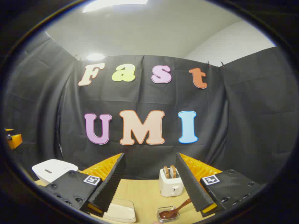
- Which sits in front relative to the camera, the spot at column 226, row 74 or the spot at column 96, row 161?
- the spot at column 96, row 161
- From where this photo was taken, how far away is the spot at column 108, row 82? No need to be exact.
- 850 mm
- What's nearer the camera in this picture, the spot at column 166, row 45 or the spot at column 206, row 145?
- the spot at column 206, row 145
